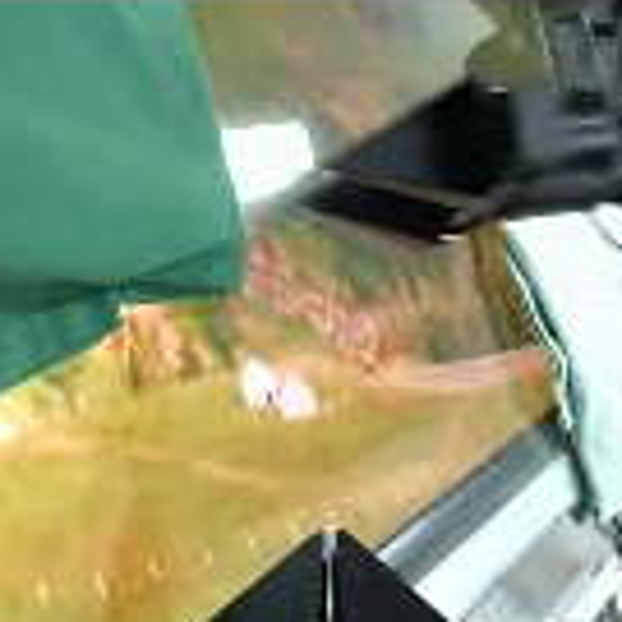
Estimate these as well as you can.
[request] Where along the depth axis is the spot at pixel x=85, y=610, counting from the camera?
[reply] roughly 0.455 m
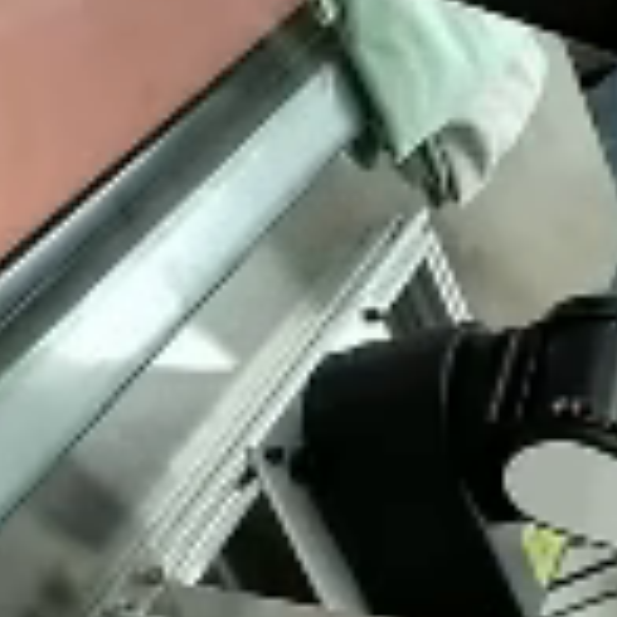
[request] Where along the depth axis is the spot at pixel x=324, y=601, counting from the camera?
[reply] roughly 0.671 m
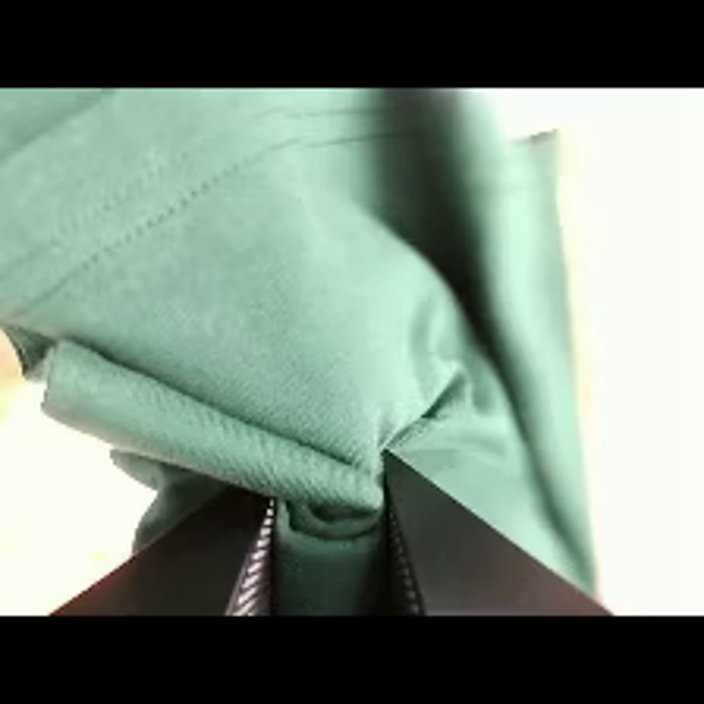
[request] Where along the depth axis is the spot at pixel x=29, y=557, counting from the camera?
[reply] roughly 0.239 m
